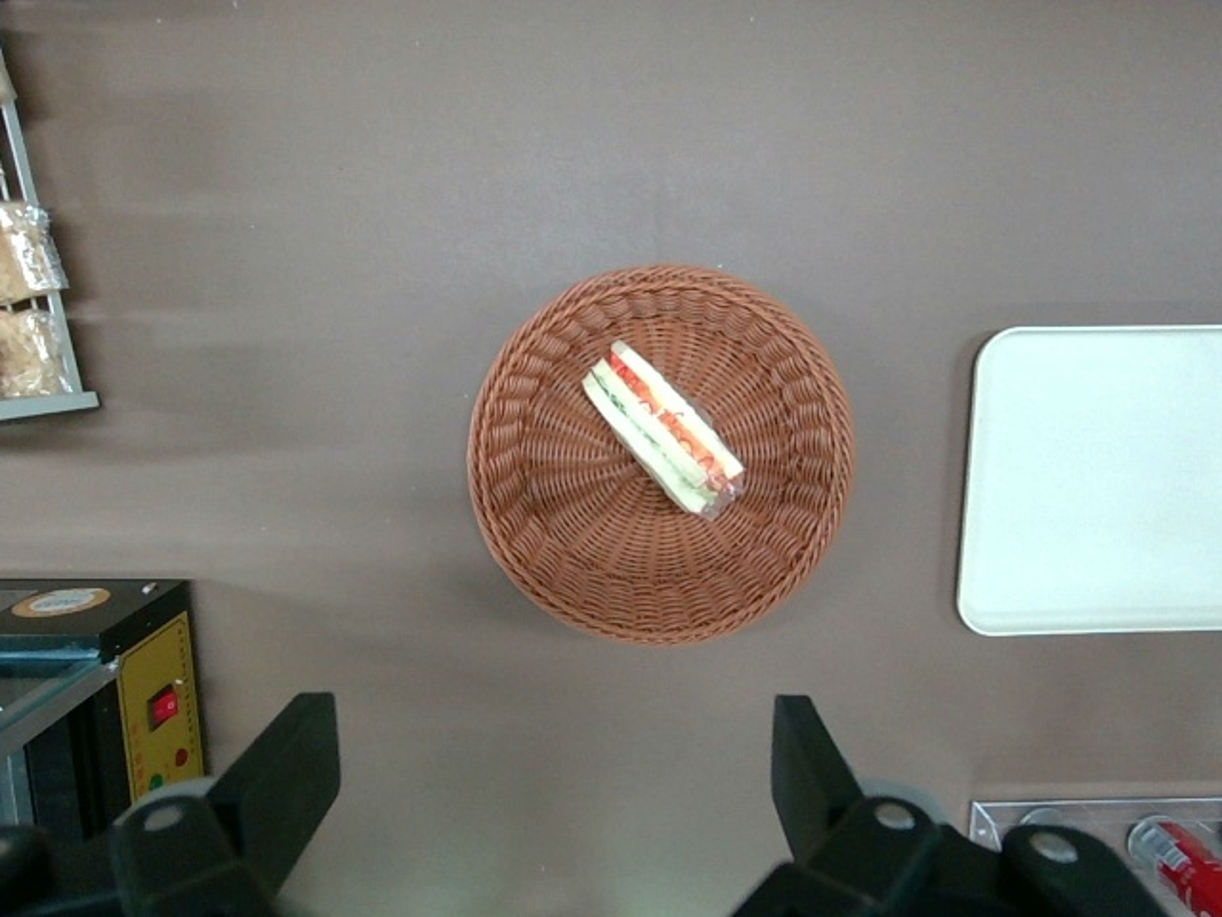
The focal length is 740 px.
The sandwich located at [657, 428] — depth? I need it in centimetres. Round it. 52
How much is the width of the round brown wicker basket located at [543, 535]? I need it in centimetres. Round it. 29
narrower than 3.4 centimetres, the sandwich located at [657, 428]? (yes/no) no
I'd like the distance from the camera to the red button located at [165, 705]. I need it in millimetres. 581
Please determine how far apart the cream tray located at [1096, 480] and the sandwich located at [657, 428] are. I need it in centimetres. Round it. 40
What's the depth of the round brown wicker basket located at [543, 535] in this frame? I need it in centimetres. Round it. 61
